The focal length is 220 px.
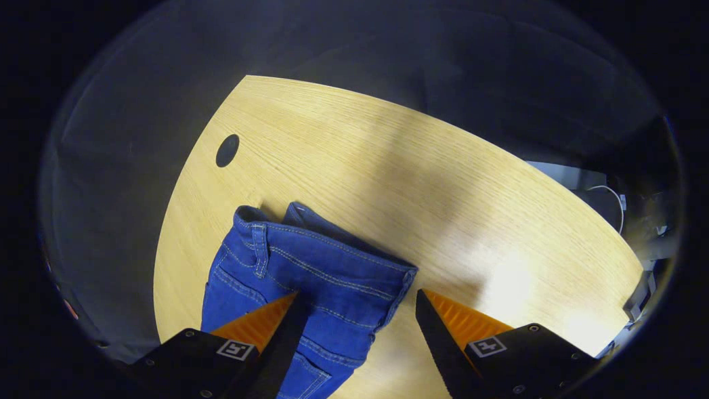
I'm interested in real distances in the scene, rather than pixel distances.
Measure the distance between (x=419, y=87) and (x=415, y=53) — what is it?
110 millimetres

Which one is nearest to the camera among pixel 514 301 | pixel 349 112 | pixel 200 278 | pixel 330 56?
pixel 514 301

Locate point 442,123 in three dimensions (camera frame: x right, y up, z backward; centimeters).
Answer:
(8.0, 7.9, -17.5)

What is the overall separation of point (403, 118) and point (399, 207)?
3.83 inches

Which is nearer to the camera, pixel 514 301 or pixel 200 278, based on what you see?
pixel 514 301

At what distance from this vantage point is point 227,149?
11.03 inches

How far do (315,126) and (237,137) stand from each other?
143 millimetres

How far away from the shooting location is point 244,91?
1.044ft

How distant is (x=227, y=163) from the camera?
0.888 feet

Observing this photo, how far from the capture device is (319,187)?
201 mm

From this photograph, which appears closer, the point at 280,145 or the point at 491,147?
the point at 491,147

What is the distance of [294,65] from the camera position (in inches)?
14.14

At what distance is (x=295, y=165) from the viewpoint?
21.9cm

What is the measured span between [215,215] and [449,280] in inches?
11.45

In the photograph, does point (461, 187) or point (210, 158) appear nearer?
point (461, 187)

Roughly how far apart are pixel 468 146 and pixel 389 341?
0.199 metres

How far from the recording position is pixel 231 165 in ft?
0.870

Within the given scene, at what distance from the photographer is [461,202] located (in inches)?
6.06

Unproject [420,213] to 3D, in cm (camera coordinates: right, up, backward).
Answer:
(5.1, -1.2, -16.4)

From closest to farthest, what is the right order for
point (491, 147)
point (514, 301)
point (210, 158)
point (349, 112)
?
point (514, 301) < point (491, 147) < point (349, 112) < point (210, 158)

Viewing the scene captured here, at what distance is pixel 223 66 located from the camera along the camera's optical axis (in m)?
0.276

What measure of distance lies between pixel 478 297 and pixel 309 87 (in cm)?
32.1

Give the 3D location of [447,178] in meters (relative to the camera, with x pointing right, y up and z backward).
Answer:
(0.075, 0.020, -0.162)
